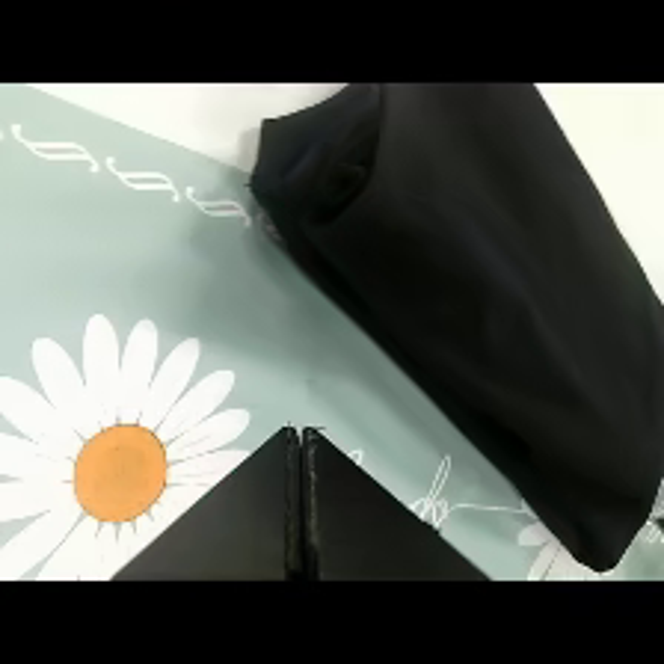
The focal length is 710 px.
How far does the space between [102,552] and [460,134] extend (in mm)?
274

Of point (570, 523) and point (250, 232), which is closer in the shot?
point (250, 232)

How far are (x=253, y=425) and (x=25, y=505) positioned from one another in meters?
0.098

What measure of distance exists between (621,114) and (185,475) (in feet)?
1.267

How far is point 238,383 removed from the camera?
304mm

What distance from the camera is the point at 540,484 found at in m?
0.428

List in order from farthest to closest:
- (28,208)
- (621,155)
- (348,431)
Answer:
1. (621,155)
2. (348,431)
3. (28,208)

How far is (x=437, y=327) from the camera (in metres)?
0.373

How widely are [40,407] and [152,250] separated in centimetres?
7.4

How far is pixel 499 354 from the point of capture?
39.4cm

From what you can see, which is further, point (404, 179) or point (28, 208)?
point (404, 179)

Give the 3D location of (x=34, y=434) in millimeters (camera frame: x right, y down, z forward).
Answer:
(-98, 32, 254)

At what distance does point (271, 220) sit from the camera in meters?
0.314

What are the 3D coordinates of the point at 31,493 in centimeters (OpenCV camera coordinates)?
(-9.9, 5.3, 25.3)

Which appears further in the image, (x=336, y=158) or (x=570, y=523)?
(x=570, y=523)

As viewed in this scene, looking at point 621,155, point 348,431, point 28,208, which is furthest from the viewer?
point 621,155

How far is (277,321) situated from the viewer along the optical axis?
12.45 inches

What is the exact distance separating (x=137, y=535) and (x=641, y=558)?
0.385 meters

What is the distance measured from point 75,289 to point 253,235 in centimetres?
8.2

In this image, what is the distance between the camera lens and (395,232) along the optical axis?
1.146 feet

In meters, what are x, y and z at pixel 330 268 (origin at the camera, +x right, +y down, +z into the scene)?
(0.010, -0.035, 0.333)

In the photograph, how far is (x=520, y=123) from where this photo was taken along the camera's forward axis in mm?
412

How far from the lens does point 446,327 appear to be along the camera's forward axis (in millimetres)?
376
